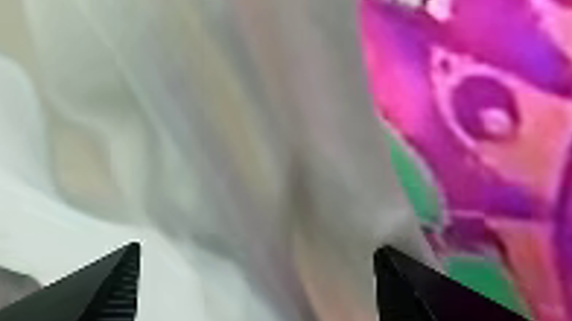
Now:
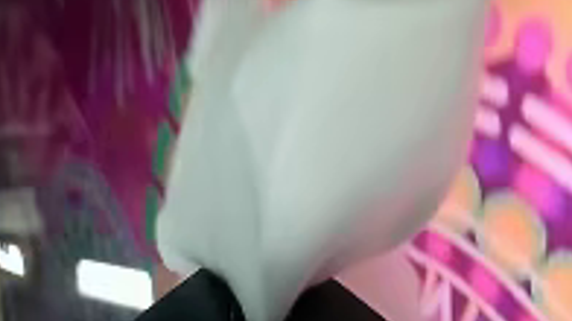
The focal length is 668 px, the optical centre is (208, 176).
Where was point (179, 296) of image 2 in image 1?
on the gripper
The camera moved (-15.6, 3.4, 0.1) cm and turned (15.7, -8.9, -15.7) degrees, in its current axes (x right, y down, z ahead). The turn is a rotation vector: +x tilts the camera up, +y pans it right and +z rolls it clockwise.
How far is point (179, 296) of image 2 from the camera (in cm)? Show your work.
Match in image 1: it moves with the camera, so can't triangulate
Estimated depth ≈ 13.9 cm
